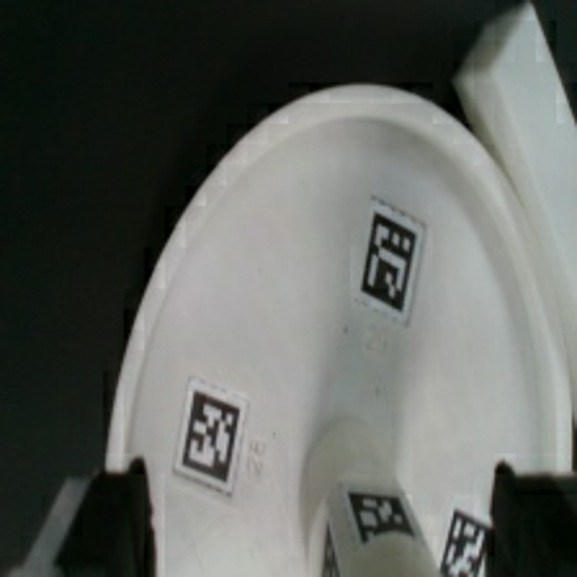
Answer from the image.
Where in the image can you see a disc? [284, 245]
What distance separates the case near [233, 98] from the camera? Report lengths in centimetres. not in frame
